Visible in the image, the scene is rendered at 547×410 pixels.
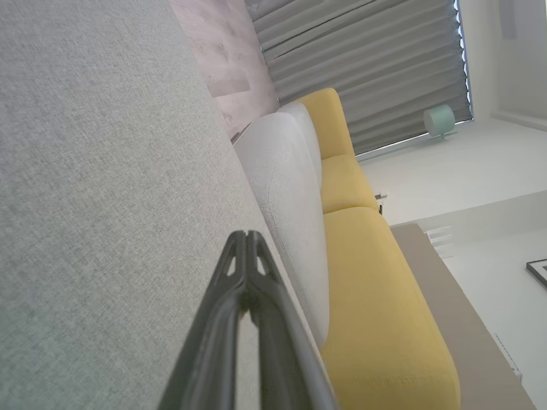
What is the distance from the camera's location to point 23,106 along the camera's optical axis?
0.11 metres

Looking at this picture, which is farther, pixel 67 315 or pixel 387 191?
pixel 387 191

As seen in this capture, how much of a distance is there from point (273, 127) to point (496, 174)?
1903 mm

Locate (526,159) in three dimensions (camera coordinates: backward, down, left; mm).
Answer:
(-2204, -337, -1886)

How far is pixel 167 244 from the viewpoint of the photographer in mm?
179

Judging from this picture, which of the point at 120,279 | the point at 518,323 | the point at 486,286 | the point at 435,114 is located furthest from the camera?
the point at 435,114

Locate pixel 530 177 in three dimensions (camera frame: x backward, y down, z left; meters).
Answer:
(-1.969, -0.180, -1.711)

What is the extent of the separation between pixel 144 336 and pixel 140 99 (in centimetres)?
16.3

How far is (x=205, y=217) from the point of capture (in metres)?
0.24

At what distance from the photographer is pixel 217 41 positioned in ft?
5.76

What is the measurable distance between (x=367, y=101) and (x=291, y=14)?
1326 millimetres

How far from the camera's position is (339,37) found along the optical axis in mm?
3258

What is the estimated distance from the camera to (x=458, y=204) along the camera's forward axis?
197.8 cm

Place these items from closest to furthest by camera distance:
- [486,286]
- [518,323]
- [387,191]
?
[518,323]
[486,286]
[387,191]

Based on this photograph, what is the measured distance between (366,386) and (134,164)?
2.932 feet

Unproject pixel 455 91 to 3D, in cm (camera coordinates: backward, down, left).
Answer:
(-337.4, -129.0, -206.9)

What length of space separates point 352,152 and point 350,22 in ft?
4.98

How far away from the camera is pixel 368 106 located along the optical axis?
352.0 centimetres

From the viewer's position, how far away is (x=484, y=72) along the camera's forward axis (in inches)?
127.12

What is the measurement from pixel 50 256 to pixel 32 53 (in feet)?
0.34

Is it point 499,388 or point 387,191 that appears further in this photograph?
point 387,191

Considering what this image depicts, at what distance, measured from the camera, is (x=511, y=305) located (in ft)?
4.86

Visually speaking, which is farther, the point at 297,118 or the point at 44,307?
the point at 297,118
